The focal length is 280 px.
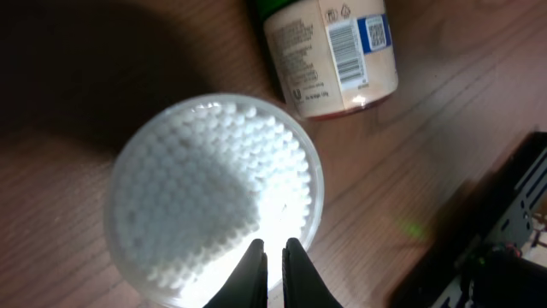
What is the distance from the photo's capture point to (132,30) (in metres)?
0.148

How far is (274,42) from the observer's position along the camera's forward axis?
14.7 cm

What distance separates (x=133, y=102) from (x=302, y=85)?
93 millimetres

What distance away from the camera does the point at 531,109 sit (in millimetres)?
339

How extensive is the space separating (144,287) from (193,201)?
0.034 m

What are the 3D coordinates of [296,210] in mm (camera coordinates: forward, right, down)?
(113, 8, 22)

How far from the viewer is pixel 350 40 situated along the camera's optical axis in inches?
5.16

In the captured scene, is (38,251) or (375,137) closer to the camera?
(38,251)

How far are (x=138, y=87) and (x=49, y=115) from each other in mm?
44

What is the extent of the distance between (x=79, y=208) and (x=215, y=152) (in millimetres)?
101

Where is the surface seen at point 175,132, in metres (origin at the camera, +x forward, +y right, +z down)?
(0.098, -0.035, -0.008)

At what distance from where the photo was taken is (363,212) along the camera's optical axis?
9.46 inches

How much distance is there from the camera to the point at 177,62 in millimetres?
159

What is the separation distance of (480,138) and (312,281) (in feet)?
1.063

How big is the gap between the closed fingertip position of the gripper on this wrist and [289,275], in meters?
0.025

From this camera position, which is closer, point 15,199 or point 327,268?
point 15,199

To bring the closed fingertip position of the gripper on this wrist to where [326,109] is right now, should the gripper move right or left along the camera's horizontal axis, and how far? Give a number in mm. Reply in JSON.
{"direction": "right", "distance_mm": 27}

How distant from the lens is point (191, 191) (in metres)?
0.101

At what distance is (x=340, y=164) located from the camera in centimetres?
22.1

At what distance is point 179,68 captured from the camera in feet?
0.526

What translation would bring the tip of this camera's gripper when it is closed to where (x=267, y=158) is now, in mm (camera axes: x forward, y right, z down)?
(11, -2, -32)

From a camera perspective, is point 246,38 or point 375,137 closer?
point 246,38

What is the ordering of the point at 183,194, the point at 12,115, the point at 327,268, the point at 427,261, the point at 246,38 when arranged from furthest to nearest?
1. the point at 427,261
2. the point at 327,268
3. the point at 246,38
4. the point at 12,115
5. the point at 183,194

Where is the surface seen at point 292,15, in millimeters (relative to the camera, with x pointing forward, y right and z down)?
(132, 8, -66)

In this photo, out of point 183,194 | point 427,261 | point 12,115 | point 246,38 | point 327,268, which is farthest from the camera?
point 427,261

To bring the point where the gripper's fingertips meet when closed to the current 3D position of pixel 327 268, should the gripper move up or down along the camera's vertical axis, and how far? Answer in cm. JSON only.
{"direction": "down", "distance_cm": 6.1}

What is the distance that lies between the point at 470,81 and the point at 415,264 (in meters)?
0.195
